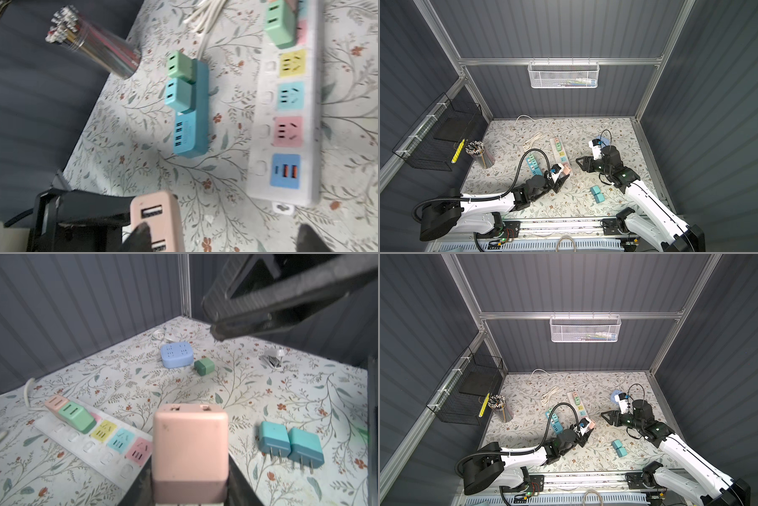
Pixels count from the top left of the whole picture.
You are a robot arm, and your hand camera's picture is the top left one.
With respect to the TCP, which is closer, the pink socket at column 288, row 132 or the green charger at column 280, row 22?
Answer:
Looks like the pink socket.
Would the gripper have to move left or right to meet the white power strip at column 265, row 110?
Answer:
My answer: right.
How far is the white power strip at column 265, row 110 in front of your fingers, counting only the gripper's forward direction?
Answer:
That'd be 213 mm.
